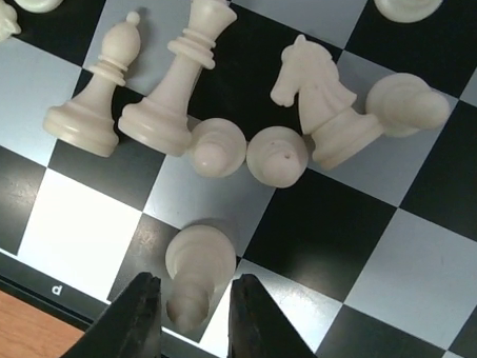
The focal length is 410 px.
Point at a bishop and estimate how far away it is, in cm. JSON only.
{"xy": [95, 100], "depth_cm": 10.5}
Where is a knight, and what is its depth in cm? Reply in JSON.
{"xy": [321, 100], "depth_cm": 9.8}
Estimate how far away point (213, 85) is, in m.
0.111
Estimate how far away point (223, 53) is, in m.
0.110
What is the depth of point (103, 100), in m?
0.106
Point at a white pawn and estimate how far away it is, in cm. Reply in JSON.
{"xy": [200, 263], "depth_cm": 10.5}
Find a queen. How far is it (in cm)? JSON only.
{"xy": [179, 74], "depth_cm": 10.1}
